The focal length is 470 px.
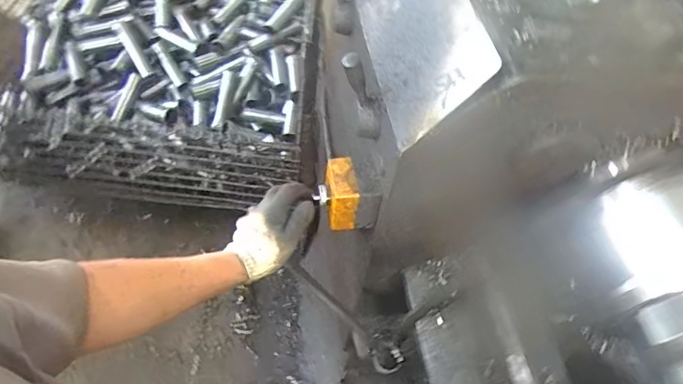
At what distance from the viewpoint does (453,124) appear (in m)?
0.486

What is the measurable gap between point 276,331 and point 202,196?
1.525 ft

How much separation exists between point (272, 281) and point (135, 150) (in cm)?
56.8

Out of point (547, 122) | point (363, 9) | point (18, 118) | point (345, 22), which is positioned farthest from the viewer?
point (18, 118)

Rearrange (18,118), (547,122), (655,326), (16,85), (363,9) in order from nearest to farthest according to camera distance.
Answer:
(655,326)
(547,122)
(363,9)
(18,118)
(16,85)

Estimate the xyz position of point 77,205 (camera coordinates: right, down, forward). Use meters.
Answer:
(-0.876, 0.046, 1.549)

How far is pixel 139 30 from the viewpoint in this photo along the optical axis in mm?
1495

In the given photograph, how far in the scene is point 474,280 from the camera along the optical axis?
702 mm

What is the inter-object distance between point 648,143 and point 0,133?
147.3 centimetres

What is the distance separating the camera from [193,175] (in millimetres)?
1351

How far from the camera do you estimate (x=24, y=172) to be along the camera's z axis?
4.538 feet

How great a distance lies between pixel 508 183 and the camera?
583 mm

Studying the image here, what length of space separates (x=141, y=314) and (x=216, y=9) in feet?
4.173

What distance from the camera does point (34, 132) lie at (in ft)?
4.076

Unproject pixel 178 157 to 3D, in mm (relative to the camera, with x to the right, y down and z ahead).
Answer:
(-451, -94, 1292)

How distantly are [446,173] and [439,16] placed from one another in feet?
0.583

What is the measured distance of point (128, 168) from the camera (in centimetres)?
134.1

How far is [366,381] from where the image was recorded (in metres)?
1.308

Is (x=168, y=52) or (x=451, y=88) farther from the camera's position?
(x=168, y=52)

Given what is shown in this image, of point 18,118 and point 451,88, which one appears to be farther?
point 18,118

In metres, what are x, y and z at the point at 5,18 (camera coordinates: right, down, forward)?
(-0.992, -0.513, 1.376)

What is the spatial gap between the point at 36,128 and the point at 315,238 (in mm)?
838

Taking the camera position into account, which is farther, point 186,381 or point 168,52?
point 168,52
